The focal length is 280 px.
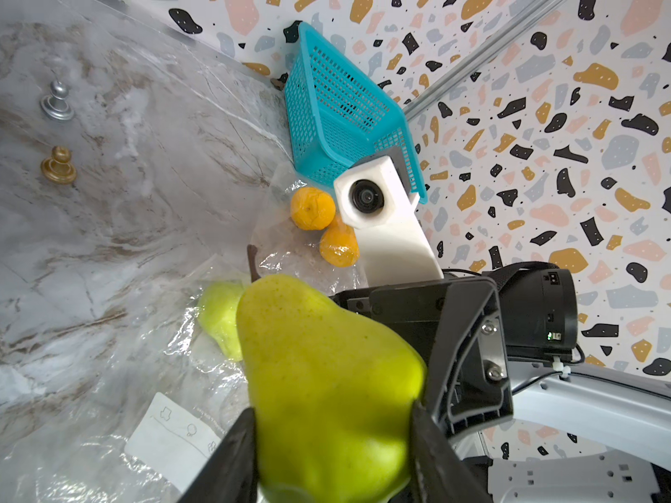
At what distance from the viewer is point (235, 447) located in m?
0.07

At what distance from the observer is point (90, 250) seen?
0.27 meters

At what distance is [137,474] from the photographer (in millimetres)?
245

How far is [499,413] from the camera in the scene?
122mm

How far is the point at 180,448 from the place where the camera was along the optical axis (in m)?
0.27

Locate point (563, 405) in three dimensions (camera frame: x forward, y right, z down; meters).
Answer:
(0.228, 0.187, 0.118)

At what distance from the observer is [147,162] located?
340 mm

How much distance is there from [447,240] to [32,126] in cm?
78.8

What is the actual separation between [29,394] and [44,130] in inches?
9.01

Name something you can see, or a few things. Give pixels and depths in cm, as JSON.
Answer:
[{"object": "pear", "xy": [328, 383], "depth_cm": 9.0}, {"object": "white label", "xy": [172, 435], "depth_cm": 27.2}]

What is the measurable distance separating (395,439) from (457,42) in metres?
0.81

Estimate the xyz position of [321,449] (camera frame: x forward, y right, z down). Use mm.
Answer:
(80, -4, 53)

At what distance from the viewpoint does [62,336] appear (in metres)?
0.24

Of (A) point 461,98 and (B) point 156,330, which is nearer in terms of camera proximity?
(B) point 156,330

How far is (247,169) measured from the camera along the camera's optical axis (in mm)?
445

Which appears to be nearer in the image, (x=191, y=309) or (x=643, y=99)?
(x=191, y=309)

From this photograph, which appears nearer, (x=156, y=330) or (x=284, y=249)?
(x=156, y=330)

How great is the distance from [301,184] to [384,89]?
15.27 inches
